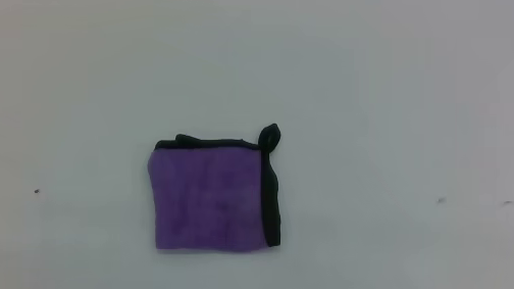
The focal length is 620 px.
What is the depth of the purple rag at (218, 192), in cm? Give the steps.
Real size ≈ 11.4 cm
Endpoints: (154, 199), (276, 186)
Size in the image = √((276 − 154)² + (199 − 186)²) = 123 px
Distance from the camera = focal length × real size / size in the image = 620 × 11.4 / 123 = 57.5 cm
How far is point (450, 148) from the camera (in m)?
0.610
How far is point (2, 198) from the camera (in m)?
0.575
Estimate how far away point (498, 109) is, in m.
0.637
